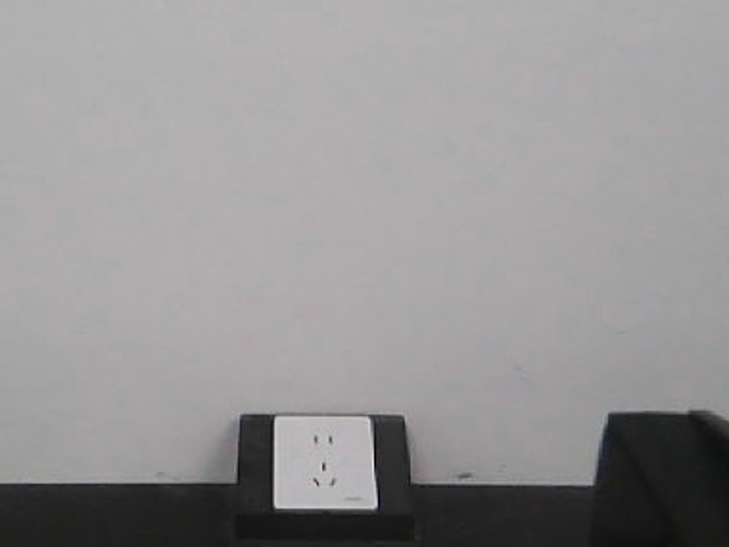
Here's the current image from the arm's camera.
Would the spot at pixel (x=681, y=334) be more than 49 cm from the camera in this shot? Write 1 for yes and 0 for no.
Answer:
1
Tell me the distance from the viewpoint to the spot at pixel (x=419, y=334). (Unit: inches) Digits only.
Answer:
32.5
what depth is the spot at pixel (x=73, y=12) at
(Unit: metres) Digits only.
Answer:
0.718
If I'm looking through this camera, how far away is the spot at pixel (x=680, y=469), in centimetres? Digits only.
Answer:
10.6
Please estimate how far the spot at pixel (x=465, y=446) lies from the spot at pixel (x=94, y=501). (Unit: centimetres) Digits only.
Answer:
32.6
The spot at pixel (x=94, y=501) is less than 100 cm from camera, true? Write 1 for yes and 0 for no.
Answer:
1
